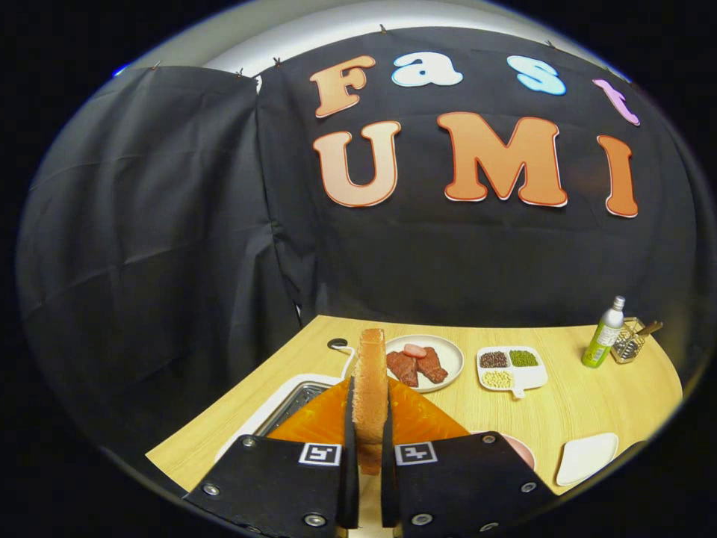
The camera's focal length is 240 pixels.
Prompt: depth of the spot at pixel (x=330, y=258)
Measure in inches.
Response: Approx. 37.9 in

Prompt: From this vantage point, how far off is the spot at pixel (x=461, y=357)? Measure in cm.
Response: Approx. 49.1 cm

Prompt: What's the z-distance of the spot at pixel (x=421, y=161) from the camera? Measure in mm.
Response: Approx. 666 mm

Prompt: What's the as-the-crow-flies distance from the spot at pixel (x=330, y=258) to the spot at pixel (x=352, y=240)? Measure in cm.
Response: Approx. 14.0 cm

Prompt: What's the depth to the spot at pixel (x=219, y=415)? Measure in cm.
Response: Approx. 34.2 cm

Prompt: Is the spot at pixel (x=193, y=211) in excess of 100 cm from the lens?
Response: Nope

